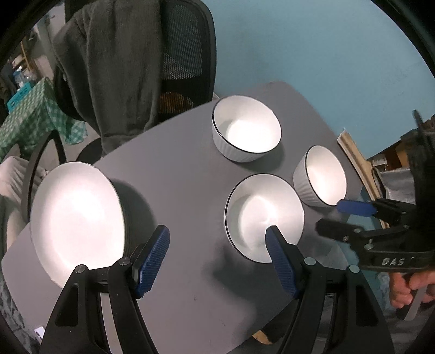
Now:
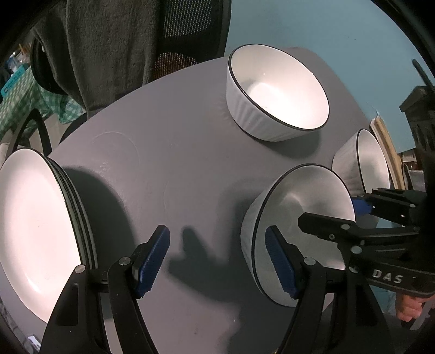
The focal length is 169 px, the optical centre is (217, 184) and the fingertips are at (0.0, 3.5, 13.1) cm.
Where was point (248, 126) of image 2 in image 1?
[226, 153]
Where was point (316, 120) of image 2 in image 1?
[272, 144]
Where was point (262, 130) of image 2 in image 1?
[234, 156]
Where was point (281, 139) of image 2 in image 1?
[249, 160]
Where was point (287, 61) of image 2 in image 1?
[255, 104]
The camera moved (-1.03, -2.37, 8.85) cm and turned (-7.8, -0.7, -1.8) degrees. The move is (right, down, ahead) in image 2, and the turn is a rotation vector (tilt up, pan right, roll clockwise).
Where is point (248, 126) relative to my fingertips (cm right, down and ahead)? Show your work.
Same point in image 1: (226, 153)
Lens distortion: too large to triangulate
Depth by eye ≈ 14.9 cm
Right of the camera ≈ 2.9 cm
Down from the camera ≈ -5.4 cm
Offset = (right, down, depth) − fingertips = (2.9, -5.4, 14.9) − (0.0, 3.5, 13.1) = (2.9, -8.9, 1.8) cm
Between the fingers? no
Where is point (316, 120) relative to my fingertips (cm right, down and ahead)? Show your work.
Same point in image 1: (272, 144)
Lens distortion: too large to triangulate
Depth by eye ≈ 13.4 cm
Right of the camera ≈ 9.5 cm
Down from the camera ≈ -6.1 cm
Offset = (right, down, depth) − fingertips = (9.5, -6.1, 13.4) − (0.0, 3.5, 13.1) = (9.5, -9.6, 0.3) cm
Between the fingers? no
